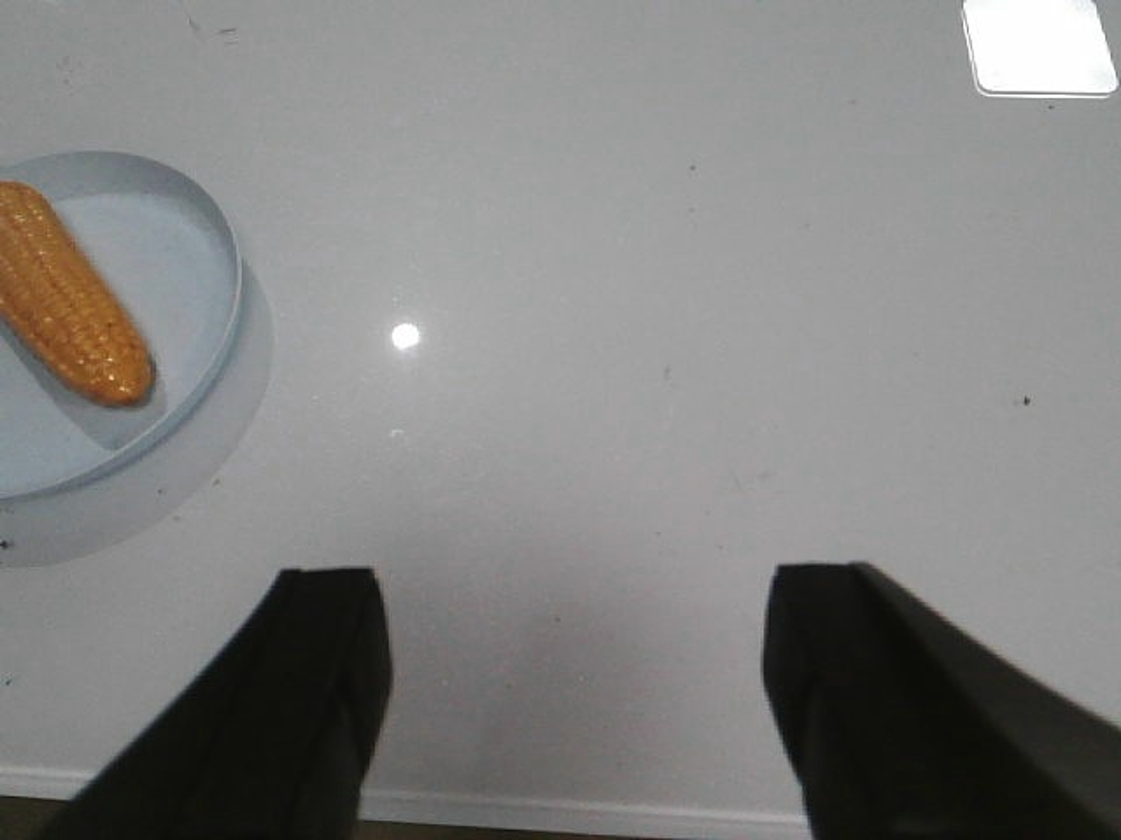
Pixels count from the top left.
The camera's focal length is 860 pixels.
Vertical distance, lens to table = 34 cm
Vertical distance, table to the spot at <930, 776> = 25 cm
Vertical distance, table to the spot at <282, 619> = 24 cm
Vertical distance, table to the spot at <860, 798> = 25 cm
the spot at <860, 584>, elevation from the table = 24 cm
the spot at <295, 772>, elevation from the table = 26 cm
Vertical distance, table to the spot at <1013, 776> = 26 cm
